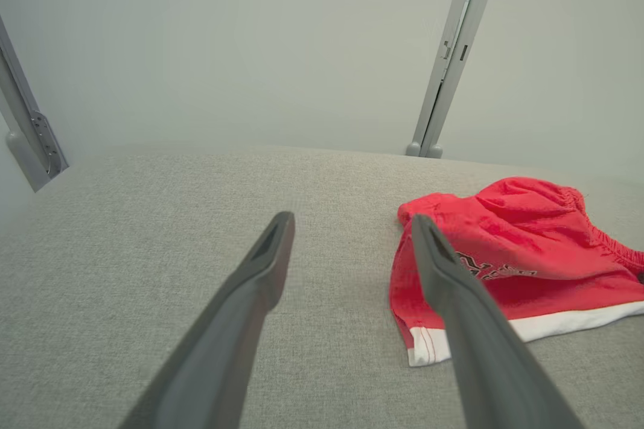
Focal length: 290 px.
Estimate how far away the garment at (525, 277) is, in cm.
26.9
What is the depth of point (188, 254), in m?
0.261
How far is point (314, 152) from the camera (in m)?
0.452
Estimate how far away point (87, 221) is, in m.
0.283
